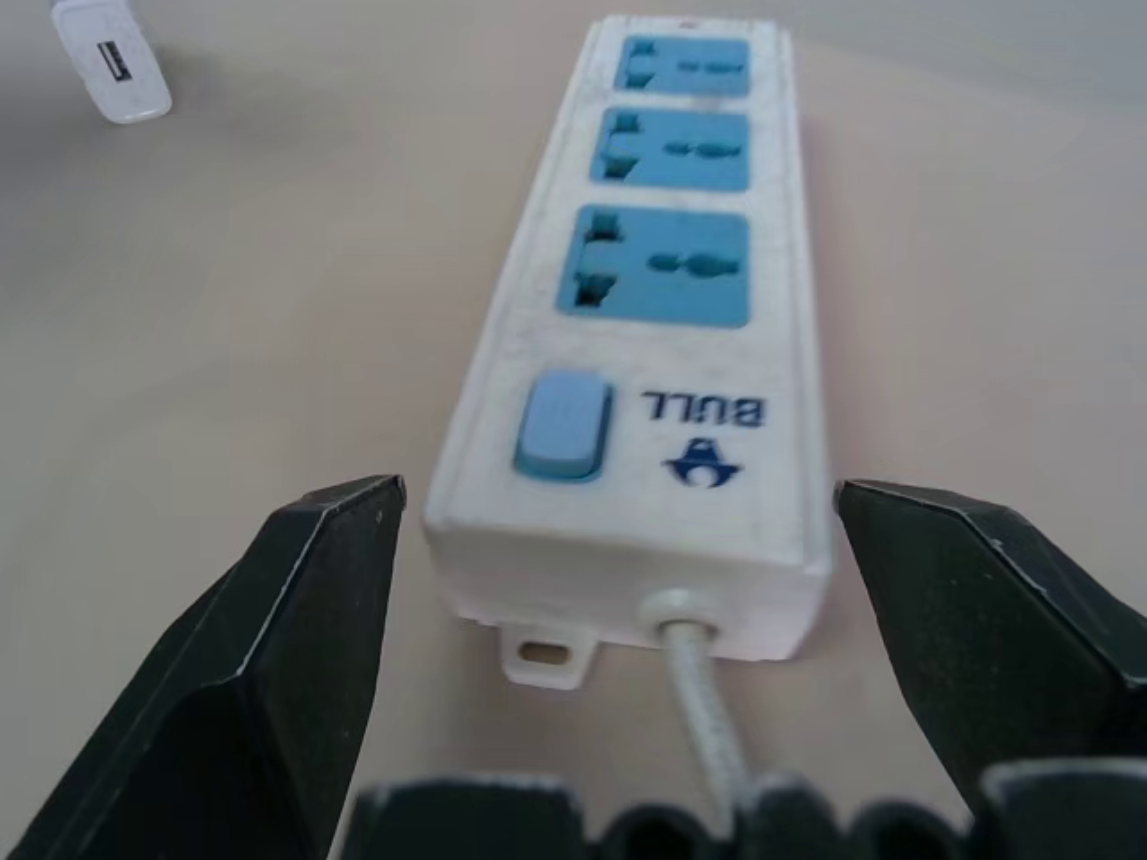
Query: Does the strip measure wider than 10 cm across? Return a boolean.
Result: false
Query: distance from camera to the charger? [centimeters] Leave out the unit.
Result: 22.9
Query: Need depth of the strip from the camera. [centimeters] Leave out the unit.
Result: 13.1
